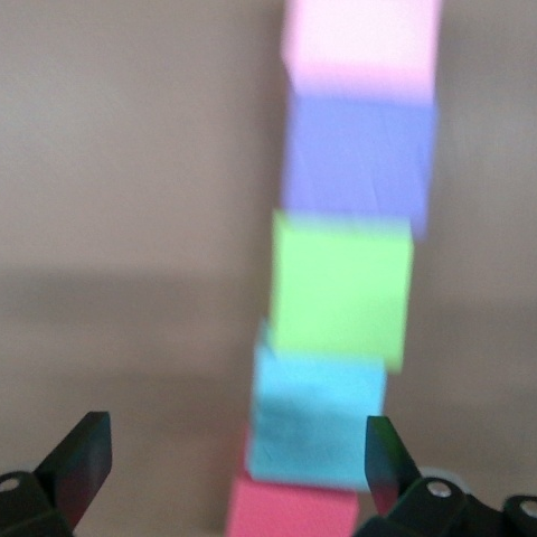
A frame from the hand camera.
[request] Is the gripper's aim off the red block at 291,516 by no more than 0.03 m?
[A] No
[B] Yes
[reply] A
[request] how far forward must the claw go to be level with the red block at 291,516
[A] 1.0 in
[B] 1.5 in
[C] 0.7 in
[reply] B
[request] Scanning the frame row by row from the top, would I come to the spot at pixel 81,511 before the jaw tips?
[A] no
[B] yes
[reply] A
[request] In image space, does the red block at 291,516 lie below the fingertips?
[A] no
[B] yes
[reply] B
